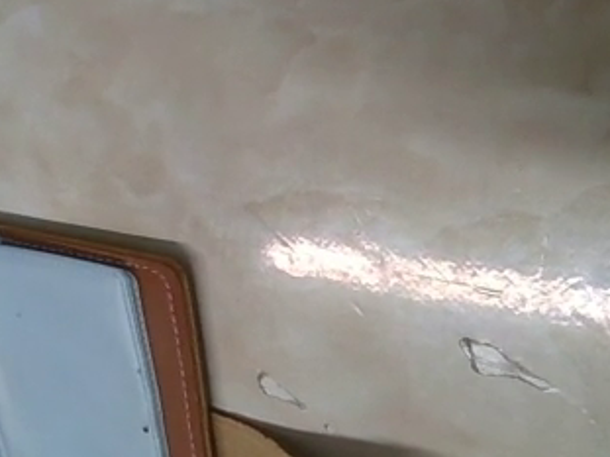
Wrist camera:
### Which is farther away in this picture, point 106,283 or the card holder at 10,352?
card holder at 10,352

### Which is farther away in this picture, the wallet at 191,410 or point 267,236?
wallet at 191,410

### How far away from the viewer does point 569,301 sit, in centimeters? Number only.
13.3

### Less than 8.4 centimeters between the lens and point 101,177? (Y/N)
N.

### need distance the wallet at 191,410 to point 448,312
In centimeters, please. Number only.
7.1

